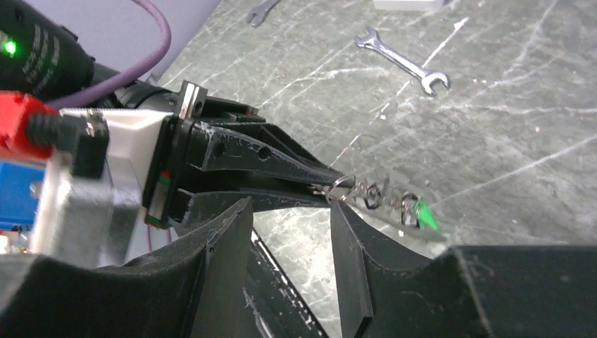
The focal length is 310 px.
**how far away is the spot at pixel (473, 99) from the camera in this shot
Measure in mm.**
382 mm.

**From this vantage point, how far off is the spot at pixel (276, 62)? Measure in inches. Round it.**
22 in.

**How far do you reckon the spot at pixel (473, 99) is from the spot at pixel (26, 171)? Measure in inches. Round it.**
39 in.

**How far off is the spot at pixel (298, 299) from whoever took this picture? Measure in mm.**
414 mm.

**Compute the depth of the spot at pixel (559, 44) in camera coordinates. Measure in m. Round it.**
0.36 m.

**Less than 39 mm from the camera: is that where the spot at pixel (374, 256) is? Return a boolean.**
False

